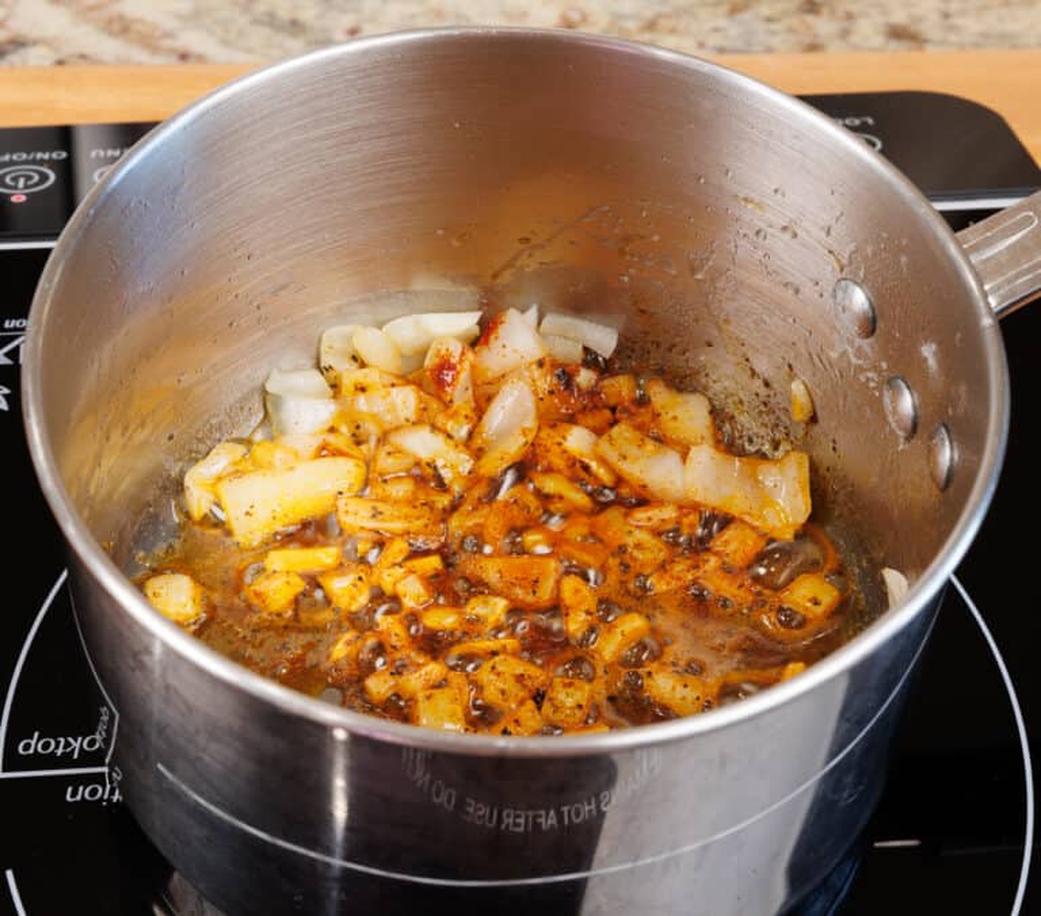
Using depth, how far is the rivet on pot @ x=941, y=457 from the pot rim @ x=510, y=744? 0.142 m
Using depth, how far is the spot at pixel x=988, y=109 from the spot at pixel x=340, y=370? 0.184 m
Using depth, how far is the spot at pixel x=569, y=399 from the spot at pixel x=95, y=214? 0.138 m
